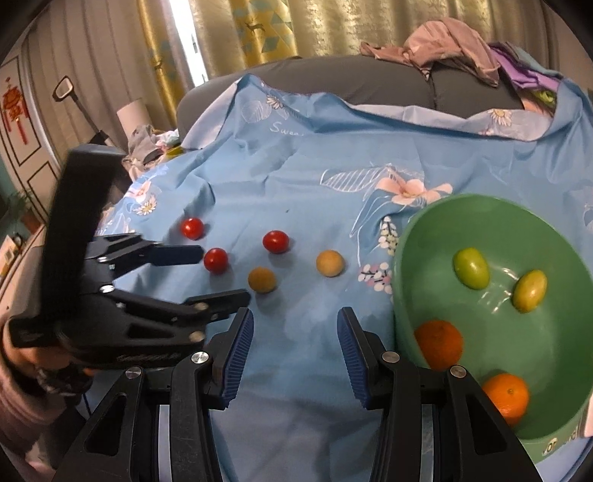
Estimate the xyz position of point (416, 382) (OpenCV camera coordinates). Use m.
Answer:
(0.039, 0.046, 0.059)

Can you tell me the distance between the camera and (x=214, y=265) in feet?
0.81

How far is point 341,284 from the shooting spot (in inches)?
8.55

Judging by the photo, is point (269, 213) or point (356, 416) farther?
point (269, 213)

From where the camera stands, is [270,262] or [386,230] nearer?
[386,230]

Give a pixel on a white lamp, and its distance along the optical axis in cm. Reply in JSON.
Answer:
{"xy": [133, 113], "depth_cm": 83.3}

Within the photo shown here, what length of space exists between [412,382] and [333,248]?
0.656 feet

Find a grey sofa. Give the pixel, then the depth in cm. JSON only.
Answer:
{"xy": [336, 79], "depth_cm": 47.6}

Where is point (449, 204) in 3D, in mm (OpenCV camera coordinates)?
(130, -33, 167)

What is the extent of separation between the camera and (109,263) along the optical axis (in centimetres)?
12.5

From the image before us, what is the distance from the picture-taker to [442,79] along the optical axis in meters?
0.39

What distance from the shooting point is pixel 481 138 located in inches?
14.92

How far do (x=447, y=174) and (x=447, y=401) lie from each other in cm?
36.5

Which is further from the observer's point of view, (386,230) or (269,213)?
(269,213)

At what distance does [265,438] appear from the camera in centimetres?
12.3

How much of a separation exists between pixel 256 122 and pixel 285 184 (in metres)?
0.32

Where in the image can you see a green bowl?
(557, 417)

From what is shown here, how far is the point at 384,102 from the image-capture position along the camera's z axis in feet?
1.52

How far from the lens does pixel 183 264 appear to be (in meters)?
0.20

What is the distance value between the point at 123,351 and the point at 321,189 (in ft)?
0.96
